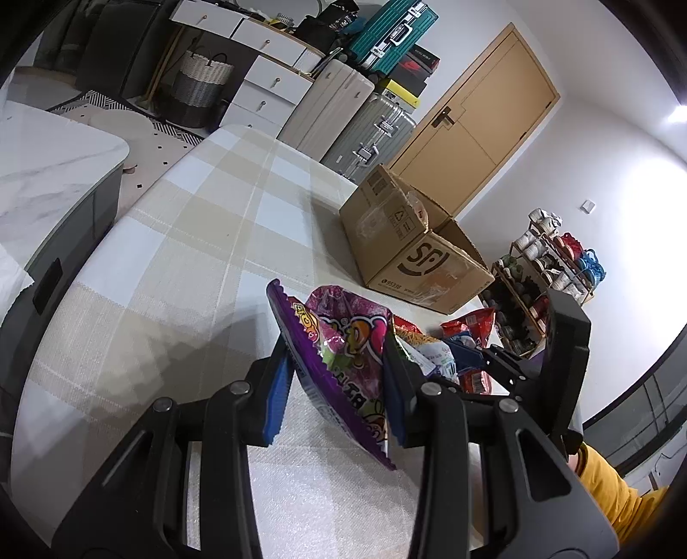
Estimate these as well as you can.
<question>What's the camera's distance to point column 263, row 54? In mm, please.</question>
<answer>Around 1277 mm.</answer>
<question>What's the camera's distance to point column 282, row 226? In mm, please.</question>
<answer>Around 345 mm.</answer>
<question>What's the camera's distance to point column 256, row 246? In mm, please.</question>
<answer>Around 288 mm.</answer>
<question>What's the camera's distance to point column 263, row 433? In mm, please.</question>
<answer>Around 68 mm.</answer>
